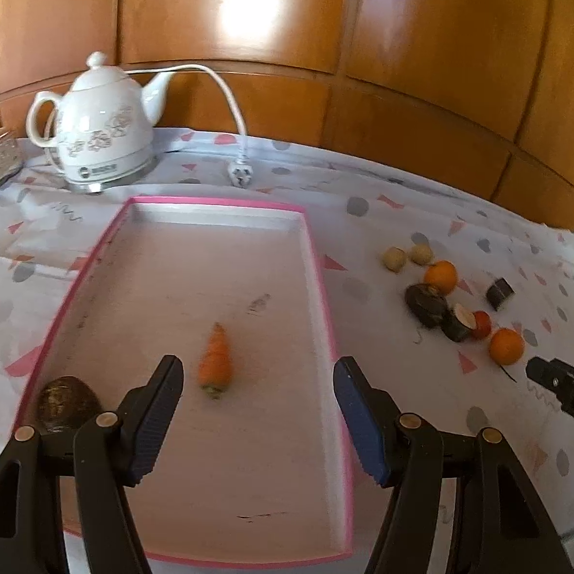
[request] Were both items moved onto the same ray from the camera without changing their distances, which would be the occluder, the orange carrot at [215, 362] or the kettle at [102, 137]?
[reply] the orange carrot
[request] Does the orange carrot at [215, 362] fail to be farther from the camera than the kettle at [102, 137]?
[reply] yes
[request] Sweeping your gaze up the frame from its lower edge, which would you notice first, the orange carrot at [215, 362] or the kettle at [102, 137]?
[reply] the orange carrot
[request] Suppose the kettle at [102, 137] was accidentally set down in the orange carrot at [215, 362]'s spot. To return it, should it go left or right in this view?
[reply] left
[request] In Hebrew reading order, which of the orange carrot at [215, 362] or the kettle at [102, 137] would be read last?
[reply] the kettle
